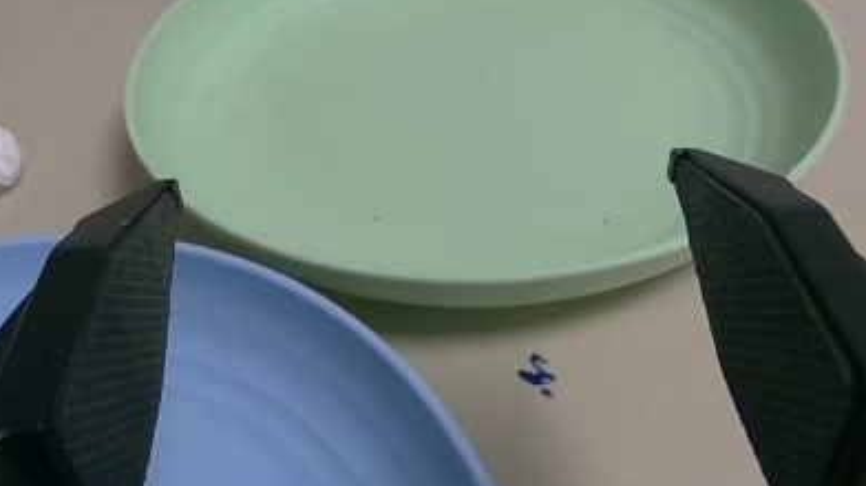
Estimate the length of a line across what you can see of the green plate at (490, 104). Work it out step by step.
True size ≈ 18.1 cm
Edges: (124, 104), (845, 104)
Size in the image = 845 - 124 = 721 px
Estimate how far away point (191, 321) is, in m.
0.194
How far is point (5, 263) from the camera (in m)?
0.203
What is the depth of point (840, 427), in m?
0.079
